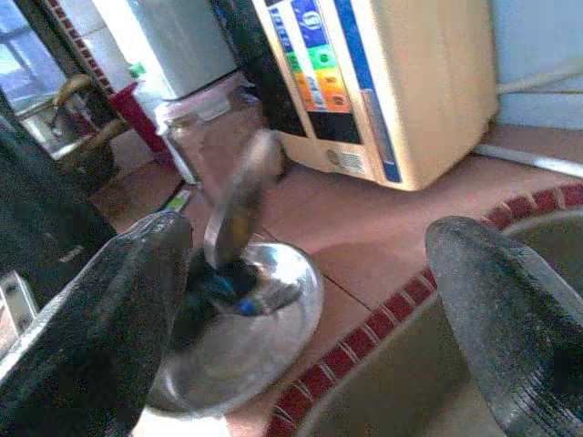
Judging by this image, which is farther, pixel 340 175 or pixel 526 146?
pixel 340 175

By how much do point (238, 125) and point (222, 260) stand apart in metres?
0.291

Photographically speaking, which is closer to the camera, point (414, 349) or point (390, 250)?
point (414, 349)

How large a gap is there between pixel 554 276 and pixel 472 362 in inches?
1.02

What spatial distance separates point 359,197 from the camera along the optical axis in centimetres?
38.0

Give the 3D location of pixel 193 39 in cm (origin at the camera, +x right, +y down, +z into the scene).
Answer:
(-10.8, -19.6, 40.7)

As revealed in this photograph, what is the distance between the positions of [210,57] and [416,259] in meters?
0.320

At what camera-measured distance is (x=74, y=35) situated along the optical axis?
73.1 cm

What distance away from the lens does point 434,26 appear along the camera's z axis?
272 millimetres

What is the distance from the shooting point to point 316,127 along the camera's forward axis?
0.369 meters

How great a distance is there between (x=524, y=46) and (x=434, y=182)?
0.142 meters

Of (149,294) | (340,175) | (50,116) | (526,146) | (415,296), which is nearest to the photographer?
(149,294)

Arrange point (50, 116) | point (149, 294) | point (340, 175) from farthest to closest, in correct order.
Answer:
point (50, 116)
point (340, 175)
point (149, 294)

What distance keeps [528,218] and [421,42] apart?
0.160 metres

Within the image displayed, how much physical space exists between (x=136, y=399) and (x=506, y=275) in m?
0.074

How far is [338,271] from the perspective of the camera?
306mm

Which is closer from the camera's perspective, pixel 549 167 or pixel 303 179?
pixel 549 167

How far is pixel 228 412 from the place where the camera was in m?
0.220

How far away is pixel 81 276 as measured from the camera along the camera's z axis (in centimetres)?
6.8

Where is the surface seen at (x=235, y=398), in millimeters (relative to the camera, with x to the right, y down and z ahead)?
(-32, 108, 214)

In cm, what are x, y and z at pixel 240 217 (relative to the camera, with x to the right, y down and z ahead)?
(-2.2, 0.1, 16.4)

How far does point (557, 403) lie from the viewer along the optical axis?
57 millimetres

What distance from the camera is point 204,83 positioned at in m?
0.427
